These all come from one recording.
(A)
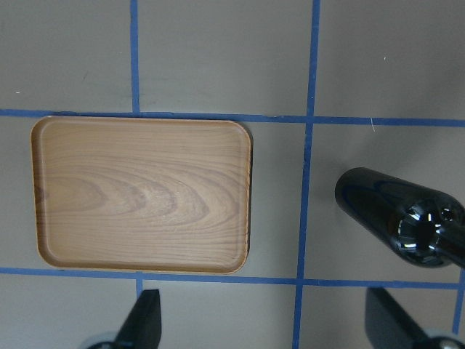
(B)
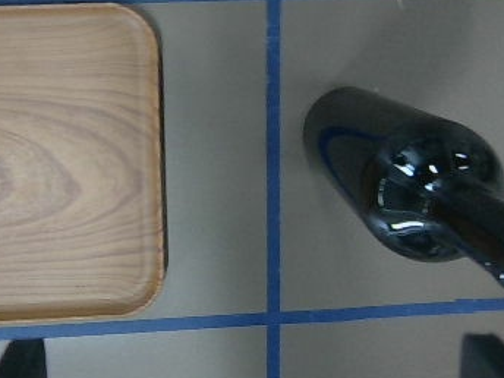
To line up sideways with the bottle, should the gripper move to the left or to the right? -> right
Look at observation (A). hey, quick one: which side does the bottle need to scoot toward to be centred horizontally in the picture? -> left
